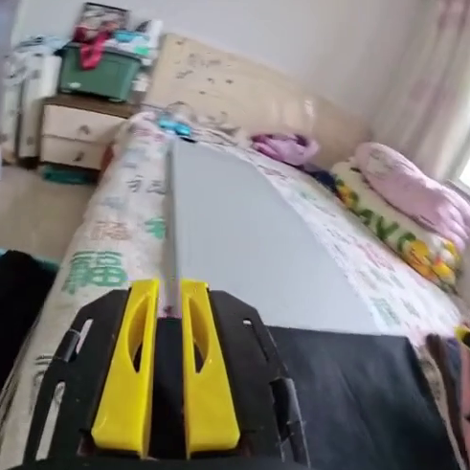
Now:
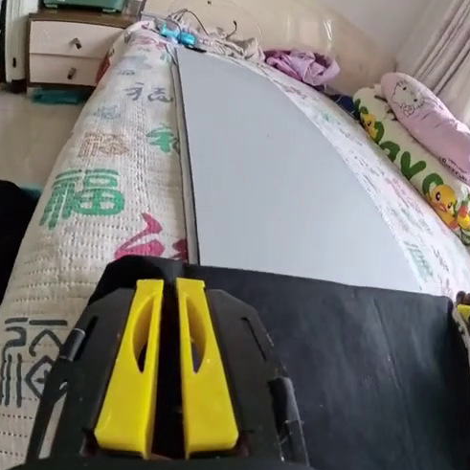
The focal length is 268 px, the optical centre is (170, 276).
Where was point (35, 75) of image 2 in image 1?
[47, 154]
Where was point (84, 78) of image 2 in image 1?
[90, 161]
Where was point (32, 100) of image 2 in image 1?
[42, 178]
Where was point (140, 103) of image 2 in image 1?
[139, 195]
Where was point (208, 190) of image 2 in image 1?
[191, 269]
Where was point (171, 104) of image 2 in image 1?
[166, 196]
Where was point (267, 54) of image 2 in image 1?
[253, 139]
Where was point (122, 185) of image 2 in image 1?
[124, 264]
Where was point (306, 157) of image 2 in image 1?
[279, 236]
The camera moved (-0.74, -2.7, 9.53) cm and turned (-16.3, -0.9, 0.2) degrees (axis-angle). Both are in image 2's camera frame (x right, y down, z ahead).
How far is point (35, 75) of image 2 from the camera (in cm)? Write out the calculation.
Same point in image 1: (47, 154)
Lens distortion: too large to triangulate
Depth by eye ~ 123.0 cm
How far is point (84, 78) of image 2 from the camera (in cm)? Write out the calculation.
Same point in image 1: (90, 161)
Lens distortion: too large to triangulate
Depth by eye ~ 129.0 cm
